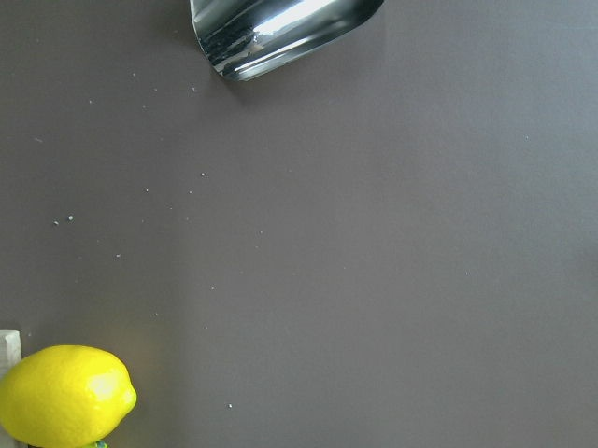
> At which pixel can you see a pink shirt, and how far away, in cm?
The camera can't see the pink shirt from here.
> I'd like to know the distance between the spot at column 354, row 302 and the spot at column 337, row 194. (Unit: cm)
8.7 cm
> How far from the camera would you say the metal scoop is, in cm?
30.0 cm
